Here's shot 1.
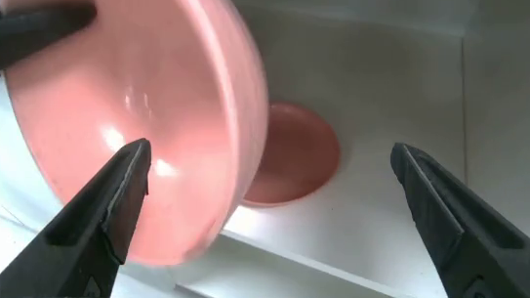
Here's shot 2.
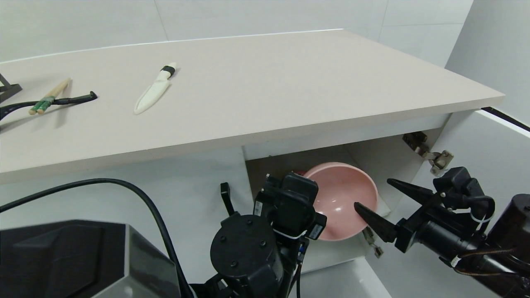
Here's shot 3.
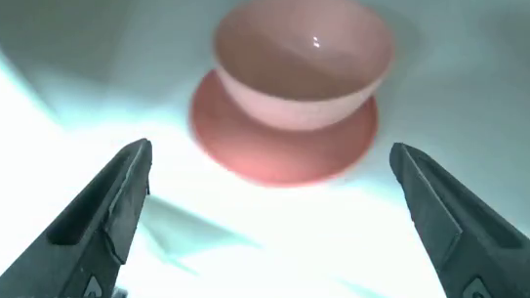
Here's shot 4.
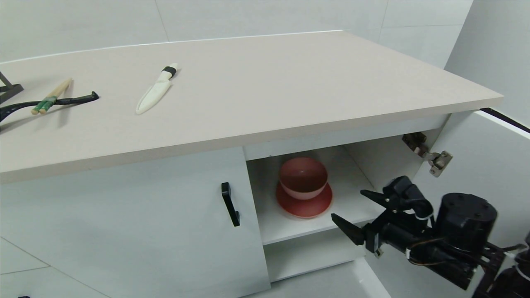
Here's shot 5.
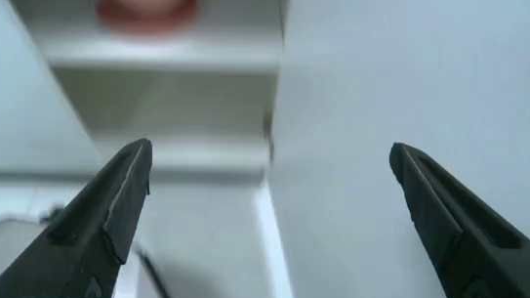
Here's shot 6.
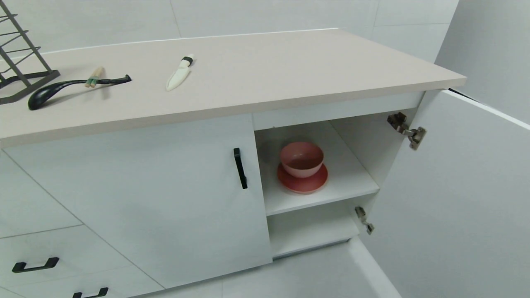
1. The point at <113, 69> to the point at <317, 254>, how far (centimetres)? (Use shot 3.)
29.0 cm.
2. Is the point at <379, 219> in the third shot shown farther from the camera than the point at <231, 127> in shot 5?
No.
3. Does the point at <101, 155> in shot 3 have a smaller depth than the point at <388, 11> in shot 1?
Yes.
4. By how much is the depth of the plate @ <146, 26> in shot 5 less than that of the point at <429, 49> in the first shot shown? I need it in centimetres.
7.2 cm.
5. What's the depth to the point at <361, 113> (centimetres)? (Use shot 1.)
44.8 cm.
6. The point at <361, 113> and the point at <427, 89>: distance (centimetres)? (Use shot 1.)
11.7 cm.
